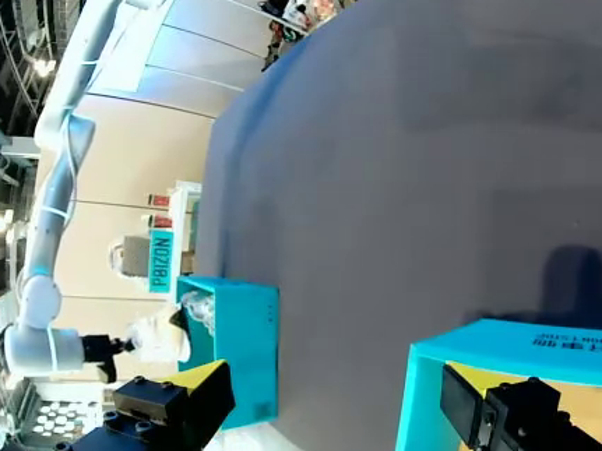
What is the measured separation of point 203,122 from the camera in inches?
89.43

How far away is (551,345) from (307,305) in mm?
412

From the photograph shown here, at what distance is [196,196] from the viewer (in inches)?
76.24

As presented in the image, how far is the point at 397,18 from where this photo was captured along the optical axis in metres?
0.422

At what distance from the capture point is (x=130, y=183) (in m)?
2.047

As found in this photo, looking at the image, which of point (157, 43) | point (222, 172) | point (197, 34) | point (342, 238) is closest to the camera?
point (342, 238)

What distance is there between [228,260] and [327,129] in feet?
1.600

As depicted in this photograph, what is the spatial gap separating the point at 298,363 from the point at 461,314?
1.115ft

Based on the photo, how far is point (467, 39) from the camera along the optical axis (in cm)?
31.0

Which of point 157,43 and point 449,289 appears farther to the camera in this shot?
point 157,43

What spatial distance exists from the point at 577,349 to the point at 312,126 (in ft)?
1.851

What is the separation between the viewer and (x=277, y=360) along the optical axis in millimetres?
574

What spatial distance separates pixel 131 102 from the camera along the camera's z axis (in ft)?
6.192

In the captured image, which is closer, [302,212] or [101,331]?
[302,212]

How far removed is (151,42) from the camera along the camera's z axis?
1555 mm

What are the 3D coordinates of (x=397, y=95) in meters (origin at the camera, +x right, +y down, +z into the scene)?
(0.141, -0.204, 0.406)

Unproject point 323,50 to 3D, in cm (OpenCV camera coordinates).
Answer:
(3.9, -40.2, 59.2)

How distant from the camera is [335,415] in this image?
0.417 meters

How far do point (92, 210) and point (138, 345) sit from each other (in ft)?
6.306

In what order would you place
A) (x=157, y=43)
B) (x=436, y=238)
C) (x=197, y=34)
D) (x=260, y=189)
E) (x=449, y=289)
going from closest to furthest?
(x=449, y=289)
(x=436, y=238)
(x=260, y=189)
(x=157, y=43)
(x=197, y=34)

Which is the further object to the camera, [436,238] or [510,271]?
[436,238]

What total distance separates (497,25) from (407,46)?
0.525 ft

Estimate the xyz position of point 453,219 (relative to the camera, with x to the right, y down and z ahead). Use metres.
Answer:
(0.177, -0.010, 0.313)
